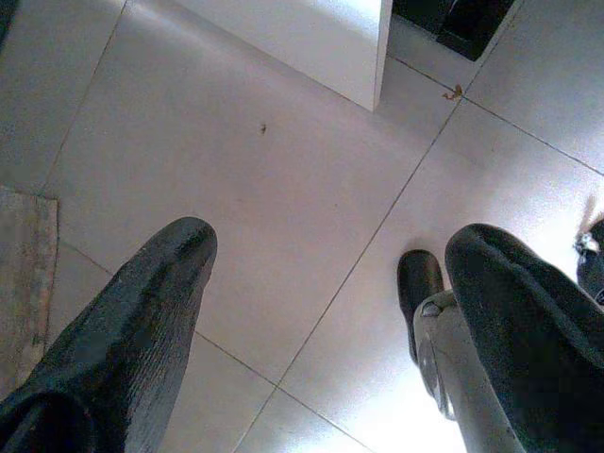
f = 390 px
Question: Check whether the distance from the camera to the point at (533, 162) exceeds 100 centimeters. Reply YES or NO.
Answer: NO

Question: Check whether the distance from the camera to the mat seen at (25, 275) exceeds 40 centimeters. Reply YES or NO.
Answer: YES

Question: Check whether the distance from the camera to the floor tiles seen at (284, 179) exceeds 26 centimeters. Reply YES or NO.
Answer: YES

